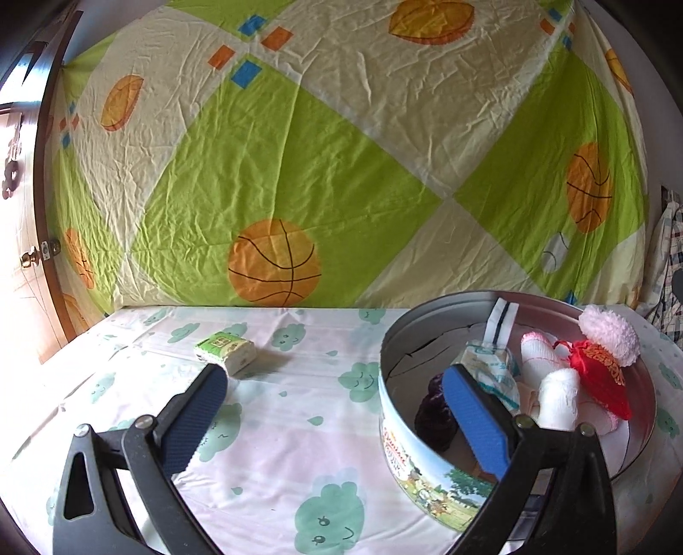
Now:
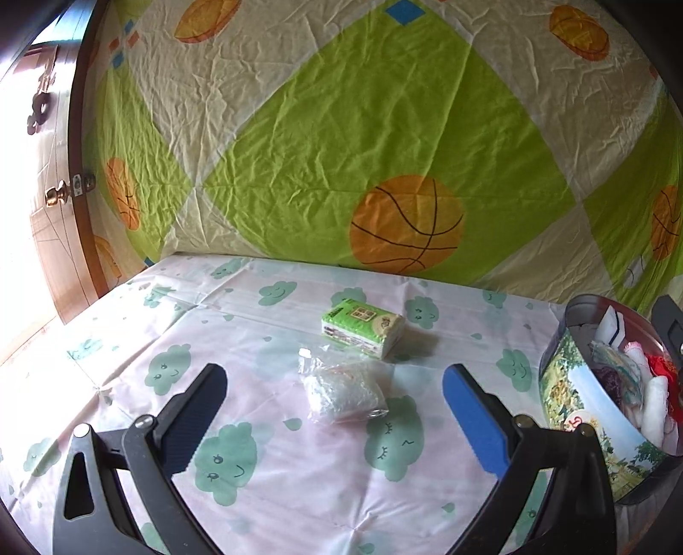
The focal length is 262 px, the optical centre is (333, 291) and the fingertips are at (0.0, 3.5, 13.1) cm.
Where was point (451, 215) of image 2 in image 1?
[303, 247]
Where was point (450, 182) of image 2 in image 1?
[294, 217]
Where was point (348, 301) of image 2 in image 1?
[216, 333]
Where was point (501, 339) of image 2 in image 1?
[359, 353]
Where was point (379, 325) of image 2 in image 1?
[226, 349]
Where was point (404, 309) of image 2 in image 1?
[272, 336]
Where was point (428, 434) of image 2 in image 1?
[242, 432]
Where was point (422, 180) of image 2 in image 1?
[271, 223]
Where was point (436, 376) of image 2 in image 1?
[270, 389]
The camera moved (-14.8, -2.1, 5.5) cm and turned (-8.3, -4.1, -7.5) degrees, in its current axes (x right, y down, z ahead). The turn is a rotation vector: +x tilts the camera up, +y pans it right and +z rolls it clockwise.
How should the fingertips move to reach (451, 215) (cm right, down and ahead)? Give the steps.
Match in image 1: (303, 247)
Lens distortion: too large to triangulate
Estimated depth ≈ 28.9 cm
Right of the camera ≈ 14.5 cm
Down from the camera ≈ -9.3 cm
From the fingertips = (right, down, depth) - fingertips = (14.5, -9.3, 28.9) - (0.0, 3.5, 13.1) = (14.5, -12.8, 15.8) cm
Between the fingers? no
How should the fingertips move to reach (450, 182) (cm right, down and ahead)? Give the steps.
Match in image 1: (294, 217)
Lens distortion: too large to triangulate
Estimated depth ≈ 26.5 cm
Right of the camera ≈ 13.7 cm
Down from the camera ≈ -12.8 cm
From the fingertips = (right, down, depth) - fingertips = (13.7, -12.8, 26.5) - (0.0, 3.5, 13.1) = (13.7, -16.3, 13.4) cm
Between the fingers? no
